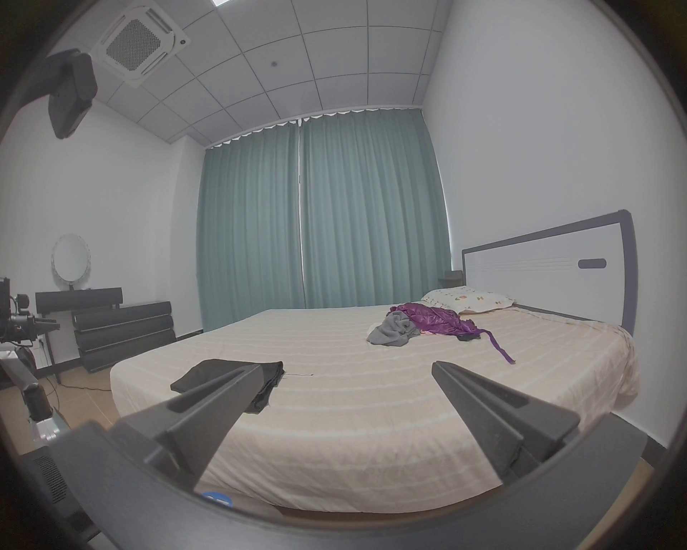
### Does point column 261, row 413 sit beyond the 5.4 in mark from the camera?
yes

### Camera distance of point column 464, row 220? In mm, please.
1555 mm

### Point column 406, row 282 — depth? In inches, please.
77.7 in

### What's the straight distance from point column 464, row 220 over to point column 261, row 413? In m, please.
2.000 m

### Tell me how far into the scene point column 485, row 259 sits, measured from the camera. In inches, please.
49.6 in

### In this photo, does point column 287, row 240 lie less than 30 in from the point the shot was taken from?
no

